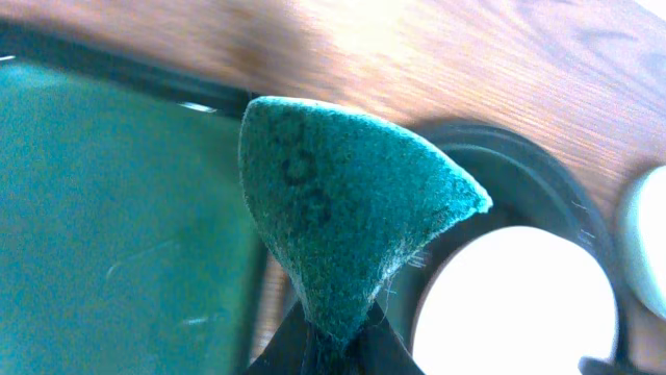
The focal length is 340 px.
Q: What's the distance from my viewpoint to point 66,142?
A: 201mm
Q: distance camera point 291,156
A: 79mm
Q: Can you tell how far point 583,304 is from the camera?
A: 295mm
Q: Which is closer to where the photo was taken from, point 383,151 or point 253,25?
A: point 383,151
